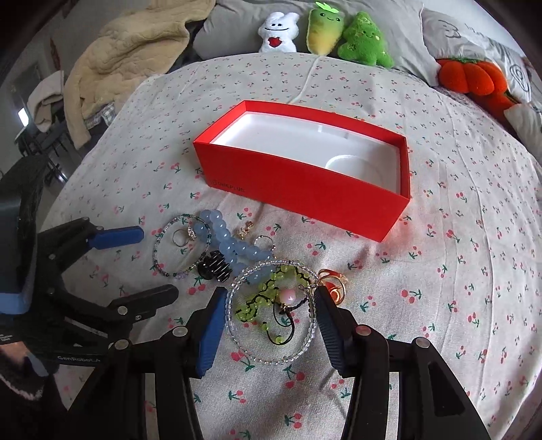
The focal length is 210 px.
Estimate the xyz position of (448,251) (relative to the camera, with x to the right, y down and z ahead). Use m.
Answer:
(0.162, 0.012, 0.141)

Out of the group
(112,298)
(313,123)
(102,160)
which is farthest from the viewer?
(102,160)

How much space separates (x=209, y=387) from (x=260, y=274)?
9.2cm

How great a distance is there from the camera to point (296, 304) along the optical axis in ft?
0.464

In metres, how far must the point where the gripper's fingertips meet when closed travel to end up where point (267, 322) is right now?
0.023

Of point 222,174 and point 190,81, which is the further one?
point 190,81

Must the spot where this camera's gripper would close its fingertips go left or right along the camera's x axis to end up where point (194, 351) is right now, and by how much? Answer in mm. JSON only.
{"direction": "left", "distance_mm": 31}

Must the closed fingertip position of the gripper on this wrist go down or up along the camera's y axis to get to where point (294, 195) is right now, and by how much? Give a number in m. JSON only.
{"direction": "up", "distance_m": 0.071}

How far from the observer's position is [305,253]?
0.161 metres

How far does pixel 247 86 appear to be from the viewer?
32.6cm

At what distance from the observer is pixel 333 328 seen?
0.080 metres

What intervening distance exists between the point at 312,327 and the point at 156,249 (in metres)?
0.148

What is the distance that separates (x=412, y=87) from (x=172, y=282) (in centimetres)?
51.3

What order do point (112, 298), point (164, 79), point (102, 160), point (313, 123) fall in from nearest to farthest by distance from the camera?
point (112, 298)
point (313, 123)
point (102, 160)
point (164, 79)

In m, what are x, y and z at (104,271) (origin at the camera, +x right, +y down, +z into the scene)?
(-0.173, 0.034, 0.162)

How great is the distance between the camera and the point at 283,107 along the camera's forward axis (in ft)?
0.614

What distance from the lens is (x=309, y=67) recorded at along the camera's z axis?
31.4cm

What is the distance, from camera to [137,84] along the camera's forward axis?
19.47 inches

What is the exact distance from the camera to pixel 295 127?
19.0cm

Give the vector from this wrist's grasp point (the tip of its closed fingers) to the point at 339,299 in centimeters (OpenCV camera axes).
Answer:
(4.7, 0.7, 0.9)

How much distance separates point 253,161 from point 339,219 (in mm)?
81

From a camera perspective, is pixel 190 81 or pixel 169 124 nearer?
pixel 169 124

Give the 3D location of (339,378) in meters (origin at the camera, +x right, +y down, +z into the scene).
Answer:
(0.042, 0.087, 0.104)

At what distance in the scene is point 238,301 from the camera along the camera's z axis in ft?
0.475

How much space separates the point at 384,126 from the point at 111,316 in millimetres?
353

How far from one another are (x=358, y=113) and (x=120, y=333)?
36.0cm

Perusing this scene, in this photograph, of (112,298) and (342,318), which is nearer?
(342,318)
